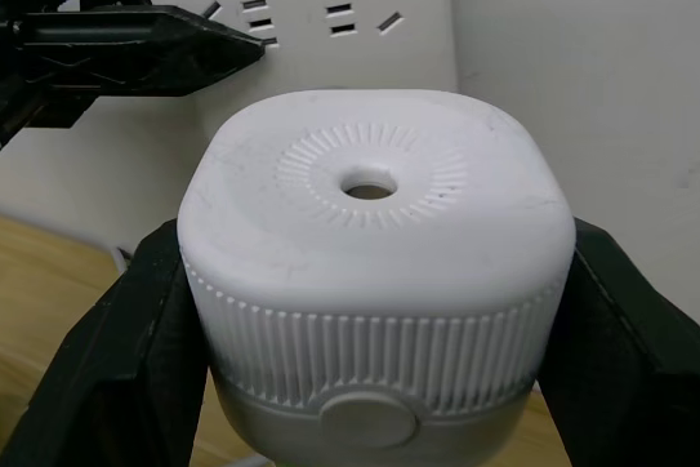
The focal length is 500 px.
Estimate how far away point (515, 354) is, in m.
0.066
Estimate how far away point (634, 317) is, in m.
0.061
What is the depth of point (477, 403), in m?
0.068
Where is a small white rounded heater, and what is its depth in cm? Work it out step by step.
Location: (378, 238)
Edges: (191, 283), (563, 283)
Size in the image = 563 - 191 = 372 px
True size ≈ 4.9 cm
Depth = focal length * true size / size in the image = 500 * 4.9 / 372 = 6.6 cm
